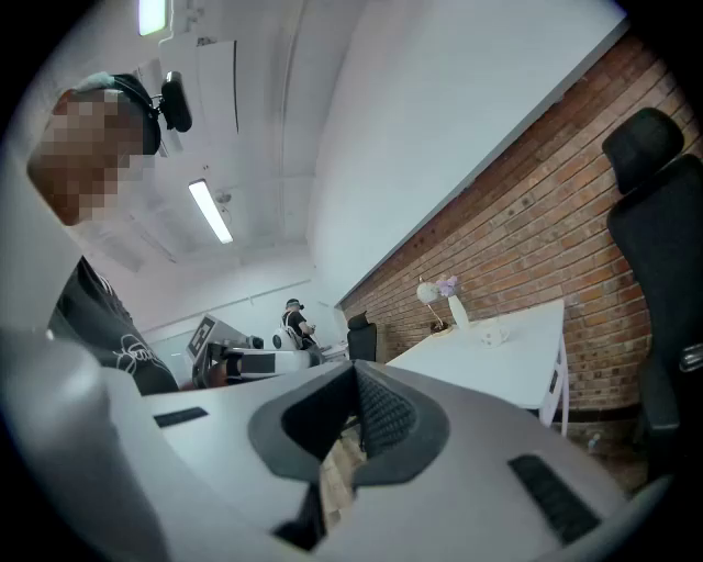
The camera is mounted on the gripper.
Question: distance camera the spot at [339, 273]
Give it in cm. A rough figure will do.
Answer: 233 centimetres

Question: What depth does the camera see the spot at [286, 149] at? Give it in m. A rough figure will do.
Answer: 1.65 metres

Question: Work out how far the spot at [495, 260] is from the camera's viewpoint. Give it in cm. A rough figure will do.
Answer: 69 centimetres

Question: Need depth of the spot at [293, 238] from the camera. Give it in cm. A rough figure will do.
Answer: 353 centimetres

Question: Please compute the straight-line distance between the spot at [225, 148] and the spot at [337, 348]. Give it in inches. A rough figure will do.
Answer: 118 inches

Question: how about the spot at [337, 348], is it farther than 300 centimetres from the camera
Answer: No

